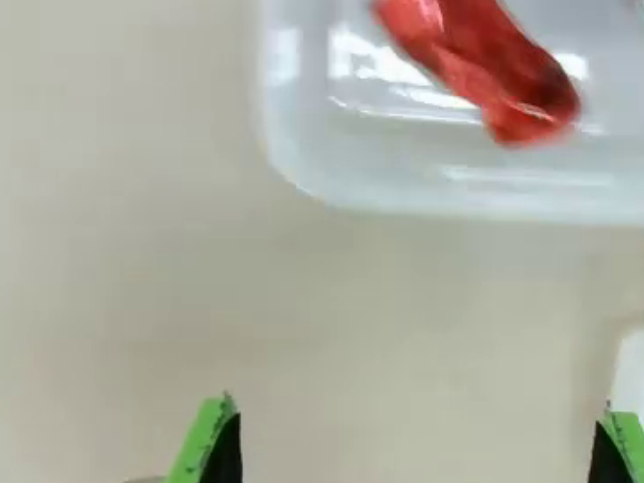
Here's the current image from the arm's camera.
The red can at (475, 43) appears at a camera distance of 38.9 centimetres.
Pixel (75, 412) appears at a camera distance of 49.1 centimetres.
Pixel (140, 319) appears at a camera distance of 47.1 centimetres.
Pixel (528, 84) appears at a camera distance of 38.7 centimetres.
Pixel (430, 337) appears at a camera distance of 46.7 centimetres.
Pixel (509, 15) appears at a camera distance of 40.7 centimetres.
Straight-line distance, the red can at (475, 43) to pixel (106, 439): 41.0 centimetres.
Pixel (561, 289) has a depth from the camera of 45.6 centimetres.
